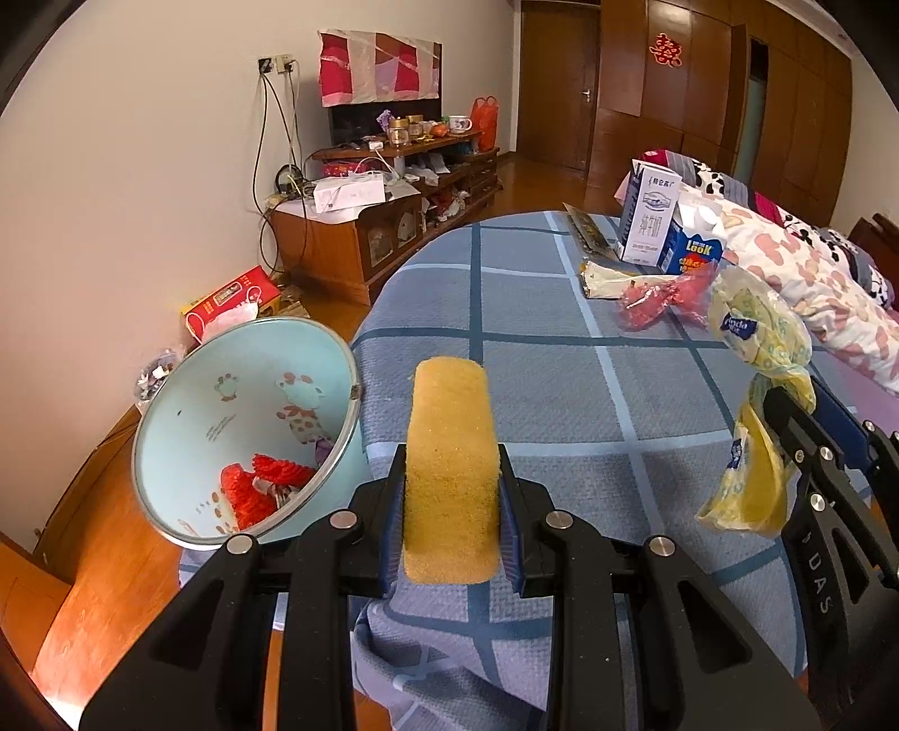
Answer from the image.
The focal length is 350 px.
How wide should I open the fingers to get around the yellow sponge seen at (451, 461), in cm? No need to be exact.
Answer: 3 cm
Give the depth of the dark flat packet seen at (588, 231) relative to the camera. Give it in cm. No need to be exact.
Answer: 40 cm
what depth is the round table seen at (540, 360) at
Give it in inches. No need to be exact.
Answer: 10 in
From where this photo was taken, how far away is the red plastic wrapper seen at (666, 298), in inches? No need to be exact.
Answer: 11 in
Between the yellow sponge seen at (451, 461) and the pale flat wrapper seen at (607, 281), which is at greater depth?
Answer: the pale flat wrapper
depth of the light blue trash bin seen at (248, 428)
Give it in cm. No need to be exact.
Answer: 35 cm
